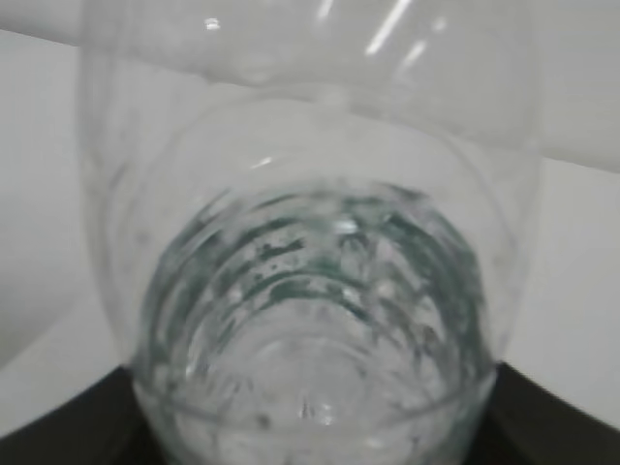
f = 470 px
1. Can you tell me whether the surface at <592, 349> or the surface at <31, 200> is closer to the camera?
the surface at <592, 349>
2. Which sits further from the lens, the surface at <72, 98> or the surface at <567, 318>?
That's the surface at <72, 98>.
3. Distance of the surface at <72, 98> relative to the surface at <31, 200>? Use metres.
I'd say 0.201 m.
